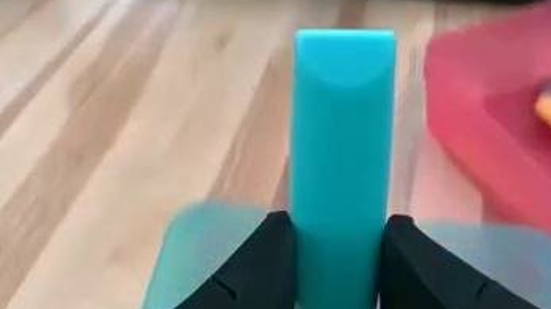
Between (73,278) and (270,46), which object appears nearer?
(73,278)

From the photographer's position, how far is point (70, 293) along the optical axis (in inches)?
11.99

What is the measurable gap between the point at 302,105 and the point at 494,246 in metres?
0.179

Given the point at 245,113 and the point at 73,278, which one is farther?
the point at 245,113

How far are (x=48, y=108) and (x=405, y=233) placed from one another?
1.272ft

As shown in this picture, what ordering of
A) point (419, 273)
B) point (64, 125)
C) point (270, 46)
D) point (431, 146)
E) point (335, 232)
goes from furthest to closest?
point (270, 46) > point (64, 125) > point (431, 146) > point (335, 232) > point (419, 273)

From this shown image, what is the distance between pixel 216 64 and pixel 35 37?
18.5 centimetres

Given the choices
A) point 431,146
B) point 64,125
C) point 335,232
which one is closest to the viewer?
point 335,232

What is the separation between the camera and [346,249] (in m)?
0.098

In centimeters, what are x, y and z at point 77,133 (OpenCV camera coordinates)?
(-15.2, -1.6, 39.5)

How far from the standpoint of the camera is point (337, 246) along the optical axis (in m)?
0.098

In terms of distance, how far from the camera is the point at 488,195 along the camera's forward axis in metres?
0.324

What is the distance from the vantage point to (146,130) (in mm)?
392

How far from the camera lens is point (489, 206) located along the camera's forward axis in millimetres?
322

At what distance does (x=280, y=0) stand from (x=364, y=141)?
432 millimetres

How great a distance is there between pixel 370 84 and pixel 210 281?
0.143ft

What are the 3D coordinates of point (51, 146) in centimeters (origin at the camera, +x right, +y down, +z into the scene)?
(-16.8, -0.6, 38.7)

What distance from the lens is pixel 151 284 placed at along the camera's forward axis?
0.231 meters

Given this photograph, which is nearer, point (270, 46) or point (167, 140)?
point (167, 140)

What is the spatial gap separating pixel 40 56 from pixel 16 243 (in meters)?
0.204

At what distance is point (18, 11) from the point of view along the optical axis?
51.7 cm

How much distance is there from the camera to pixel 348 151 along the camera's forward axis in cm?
9.4

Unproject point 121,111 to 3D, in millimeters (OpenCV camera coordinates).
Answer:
(-122, -34, 408)
